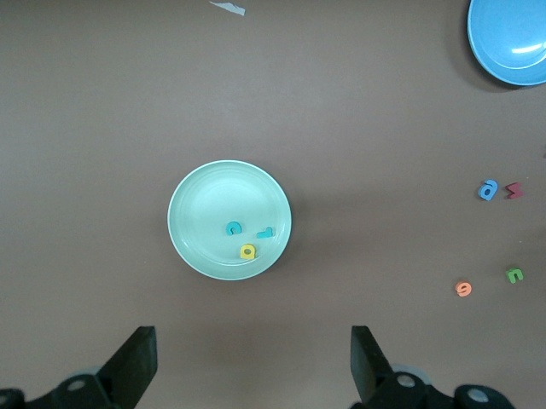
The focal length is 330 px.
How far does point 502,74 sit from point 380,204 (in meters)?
0.275

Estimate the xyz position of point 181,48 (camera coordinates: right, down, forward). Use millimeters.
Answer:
(-145, -246, 504)

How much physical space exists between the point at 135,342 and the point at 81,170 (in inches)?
19.42

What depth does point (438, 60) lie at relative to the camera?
518 mm

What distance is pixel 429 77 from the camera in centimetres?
52.2

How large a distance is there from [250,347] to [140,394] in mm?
503

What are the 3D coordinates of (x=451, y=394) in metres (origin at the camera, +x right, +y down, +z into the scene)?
(0.338, 0.357, 0.628)

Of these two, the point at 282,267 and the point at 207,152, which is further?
the point at 282,267

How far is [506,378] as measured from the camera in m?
0.627

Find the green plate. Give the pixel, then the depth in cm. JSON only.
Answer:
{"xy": [192, 213], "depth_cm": 54.8}

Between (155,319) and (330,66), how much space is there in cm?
52.2

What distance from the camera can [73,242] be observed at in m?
0.556

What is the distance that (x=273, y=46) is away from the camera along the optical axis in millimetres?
507

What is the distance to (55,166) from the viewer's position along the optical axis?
1.744 feet

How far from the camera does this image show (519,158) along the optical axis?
550 millimetres

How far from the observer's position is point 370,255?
574mm

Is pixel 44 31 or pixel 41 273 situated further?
pixel 41 273
